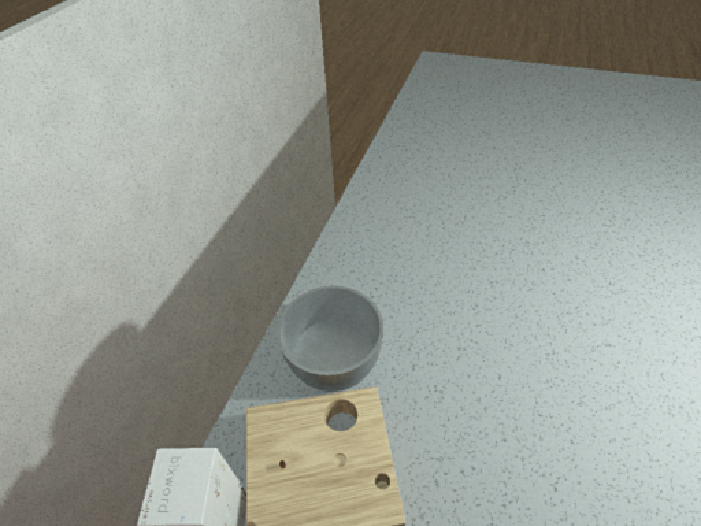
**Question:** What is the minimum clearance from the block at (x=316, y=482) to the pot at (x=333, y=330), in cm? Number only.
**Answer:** 1.0

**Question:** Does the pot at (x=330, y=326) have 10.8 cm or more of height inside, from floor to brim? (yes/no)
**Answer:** no

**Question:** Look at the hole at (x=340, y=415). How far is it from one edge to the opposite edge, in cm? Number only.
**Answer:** 3.8

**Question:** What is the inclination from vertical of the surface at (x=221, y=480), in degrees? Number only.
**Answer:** 0

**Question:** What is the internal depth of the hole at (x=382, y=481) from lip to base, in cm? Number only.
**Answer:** 2.6

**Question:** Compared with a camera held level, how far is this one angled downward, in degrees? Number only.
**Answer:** 48

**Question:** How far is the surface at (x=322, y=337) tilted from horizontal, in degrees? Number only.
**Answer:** 0

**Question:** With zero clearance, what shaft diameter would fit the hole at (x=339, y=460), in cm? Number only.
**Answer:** 1.4

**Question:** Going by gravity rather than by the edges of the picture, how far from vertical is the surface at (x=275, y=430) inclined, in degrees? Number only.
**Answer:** 90

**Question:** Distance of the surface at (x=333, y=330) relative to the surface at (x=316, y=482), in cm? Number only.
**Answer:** 21.0

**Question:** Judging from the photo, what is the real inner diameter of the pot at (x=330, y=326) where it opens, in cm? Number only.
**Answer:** 12.4

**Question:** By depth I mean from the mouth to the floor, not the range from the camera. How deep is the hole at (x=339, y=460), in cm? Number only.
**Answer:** 0.5

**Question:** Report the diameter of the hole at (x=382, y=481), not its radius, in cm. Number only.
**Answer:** 1.6

